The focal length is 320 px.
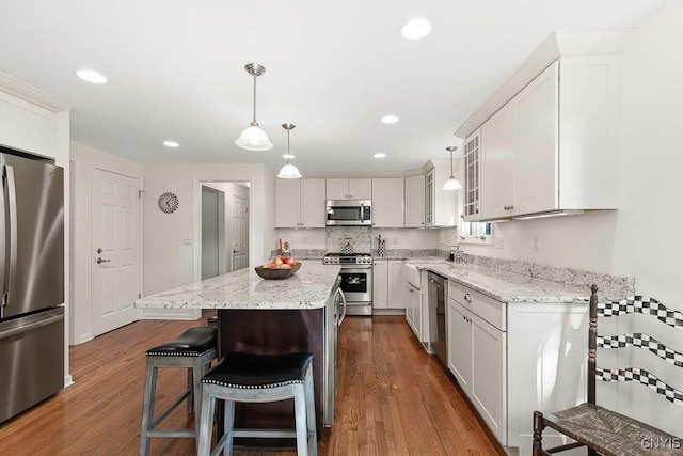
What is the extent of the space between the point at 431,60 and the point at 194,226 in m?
4.00

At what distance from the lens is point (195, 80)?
2219 millimetres

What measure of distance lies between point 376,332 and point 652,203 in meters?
3.15

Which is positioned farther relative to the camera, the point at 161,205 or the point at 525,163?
the point at 161,205

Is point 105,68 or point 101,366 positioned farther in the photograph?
point 101,366

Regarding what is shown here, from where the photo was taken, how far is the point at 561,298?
171 centimetres

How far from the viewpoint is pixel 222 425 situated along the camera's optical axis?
1788 millimetres

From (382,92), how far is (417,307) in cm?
238

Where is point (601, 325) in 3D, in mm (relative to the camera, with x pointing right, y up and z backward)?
(1422, -532, -1767)

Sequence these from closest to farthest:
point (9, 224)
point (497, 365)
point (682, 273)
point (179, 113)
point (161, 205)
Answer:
point (682, 273), point (497, 365), point (9, 224), point (179, 113), point (161, 205)

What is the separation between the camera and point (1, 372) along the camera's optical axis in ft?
6.94

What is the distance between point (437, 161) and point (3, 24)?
163 inches

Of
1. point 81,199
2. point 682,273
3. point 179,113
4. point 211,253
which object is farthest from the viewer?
point 211,253

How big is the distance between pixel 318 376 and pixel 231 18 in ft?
6.45

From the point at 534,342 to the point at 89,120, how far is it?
392 centimetres

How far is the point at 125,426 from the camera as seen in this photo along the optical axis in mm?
2107

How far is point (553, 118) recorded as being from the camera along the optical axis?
1793 mm

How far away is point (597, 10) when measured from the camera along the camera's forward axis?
153 centimetres

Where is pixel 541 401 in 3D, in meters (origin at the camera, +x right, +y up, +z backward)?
(1.06, -0.92, -1.72)

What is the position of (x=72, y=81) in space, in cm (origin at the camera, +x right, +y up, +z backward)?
(-188, 102, -225)

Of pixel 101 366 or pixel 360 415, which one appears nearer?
pixel 360 415

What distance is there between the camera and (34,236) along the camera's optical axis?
7.64 feet

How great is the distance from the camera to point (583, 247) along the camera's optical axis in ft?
6.54
